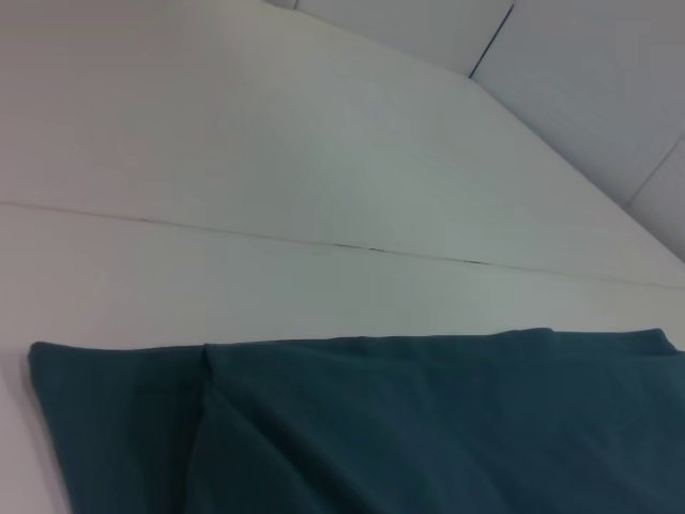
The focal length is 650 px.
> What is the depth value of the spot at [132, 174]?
It's roughly 0.412 metres from the lens.
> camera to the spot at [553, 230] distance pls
Looks like 0.722 metres.
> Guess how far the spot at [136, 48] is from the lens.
0.576 metres from the camera.
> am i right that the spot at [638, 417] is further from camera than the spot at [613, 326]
No.
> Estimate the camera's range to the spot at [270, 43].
Somewhere near 0.777 metres.
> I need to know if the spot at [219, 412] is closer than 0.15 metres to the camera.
No.
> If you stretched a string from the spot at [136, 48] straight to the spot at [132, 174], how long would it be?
Looks like 0.215 metres.
